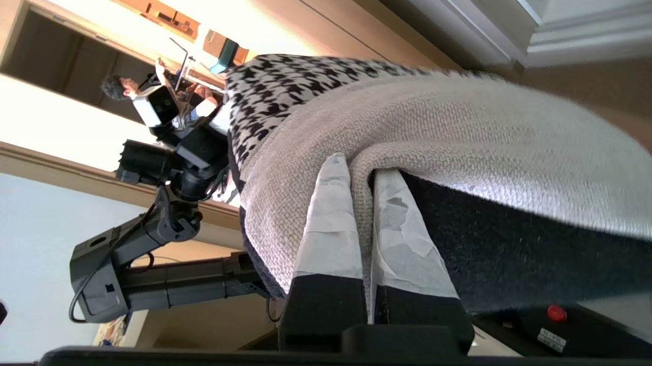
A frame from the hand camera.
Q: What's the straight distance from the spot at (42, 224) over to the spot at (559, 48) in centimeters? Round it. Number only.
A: 180
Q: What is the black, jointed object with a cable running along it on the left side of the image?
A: It is a robotic arm.
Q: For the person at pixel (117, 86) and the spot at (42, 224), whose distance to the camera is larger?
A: person at pixel (117, 86)
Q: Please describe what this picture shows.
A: A gripper with two tape-wrapped fingers is at a light knitted fabric, beside black-and-white patterned and dark fabric, with a black robotic arm and a seated person in the background of an indoor room.
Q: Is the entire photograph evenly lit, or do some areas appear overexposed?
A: Some areas, such as parts of the background wall, appear overexposed.
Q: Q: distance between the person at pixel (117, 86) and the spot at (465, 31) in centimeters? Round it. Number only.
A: 328
